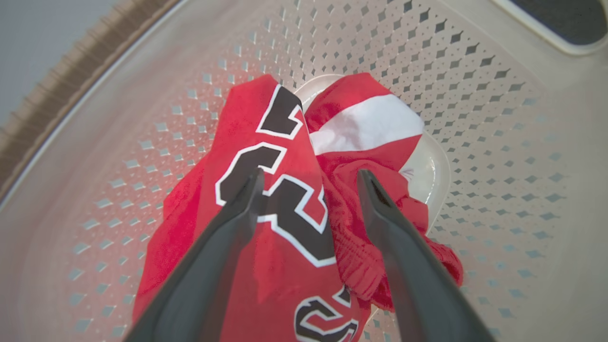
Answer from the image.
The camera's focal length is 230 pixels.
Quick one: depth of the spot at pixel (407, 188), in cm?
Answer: 19.4
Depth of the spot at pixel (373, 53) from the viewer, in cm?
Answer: 19.2
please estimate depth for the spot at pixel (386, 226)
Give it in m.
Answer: 0.075
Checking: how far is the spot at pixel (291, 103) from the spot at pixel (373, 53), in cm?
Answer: 10.2
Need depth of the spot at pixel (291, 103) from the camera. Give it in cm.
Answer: 13.8
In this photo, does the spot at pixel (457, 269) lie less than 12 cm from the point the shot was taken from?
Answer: no
